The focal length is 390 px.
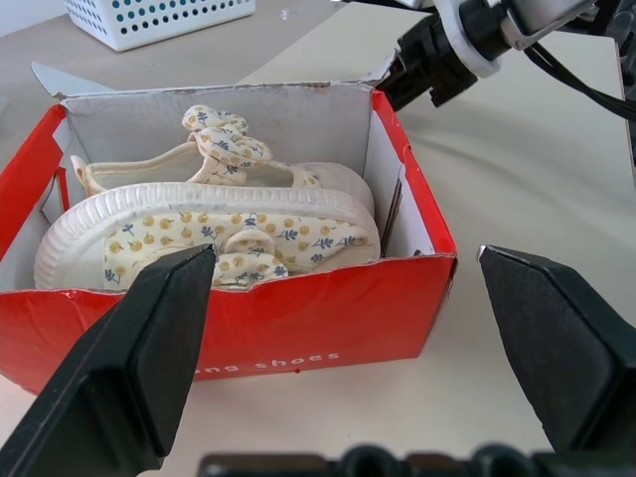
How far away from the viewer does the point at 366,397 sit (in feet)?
0.632

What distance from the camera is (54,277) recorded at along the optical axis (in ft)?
0.590

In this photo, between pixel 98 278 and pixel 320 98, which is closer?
pixel 98 278

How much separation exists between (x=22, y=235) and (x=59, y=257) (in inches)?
1.01

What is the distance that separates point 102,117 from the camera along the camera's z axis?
0.792 ft

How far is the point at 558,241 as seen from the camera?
272 millimetres

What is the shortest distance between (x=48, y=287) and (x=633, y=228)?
0.371 metres

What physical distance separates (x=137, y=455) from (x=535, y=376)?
76 mm

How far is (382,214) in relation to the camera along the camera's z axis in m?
0.242

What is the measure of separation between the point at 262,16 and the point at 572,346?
2.157 feet

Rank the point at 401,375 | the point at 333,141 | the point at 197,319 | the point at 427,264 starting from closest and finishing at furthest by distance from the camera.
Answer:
the point at 197,319
the point at 427,264
the point at 401,375
the point at 333,141

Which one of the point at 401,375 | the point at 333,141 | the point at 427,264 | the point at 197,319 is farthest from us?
the point at 333,141

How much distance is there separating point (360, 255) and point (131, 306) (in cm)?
15.2

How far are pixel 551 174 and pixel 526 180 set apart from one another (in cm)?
2.7

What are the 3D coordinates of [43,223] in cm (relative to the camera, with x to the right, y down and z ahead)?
(-14.5, -0.9, 20.4)

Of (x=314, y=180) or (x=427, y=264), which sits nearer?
(x=427, y=264)

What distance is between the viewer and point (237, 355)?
18.2 cm

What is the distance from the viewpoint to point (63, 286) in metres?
0.179

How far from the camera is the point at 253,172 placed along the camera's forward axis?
0.229 metres

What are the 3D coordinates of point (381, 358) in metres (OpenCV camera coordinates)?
(0.033, 0.061, 0.202)

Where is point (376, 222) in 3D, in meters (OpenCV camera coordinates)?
(0.037, -0.012, 0.251)

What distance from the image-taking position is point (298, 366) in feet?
0.650

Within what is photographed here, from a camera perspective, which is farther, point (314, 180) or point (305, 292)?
point (314, 180)
